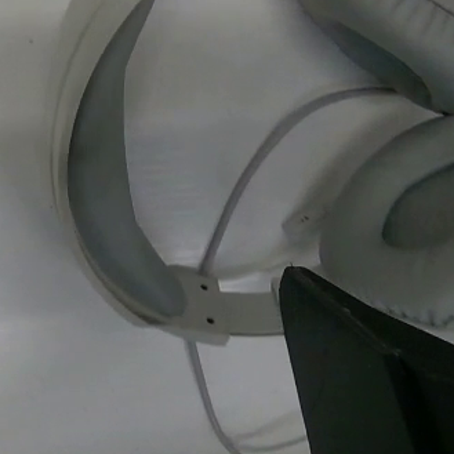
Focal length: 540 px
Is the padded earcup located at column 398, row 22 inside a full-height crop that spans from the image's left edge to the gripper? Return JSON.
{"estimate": "no"}

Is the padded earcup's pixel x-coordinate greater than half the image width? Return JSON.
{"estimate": "yes"}

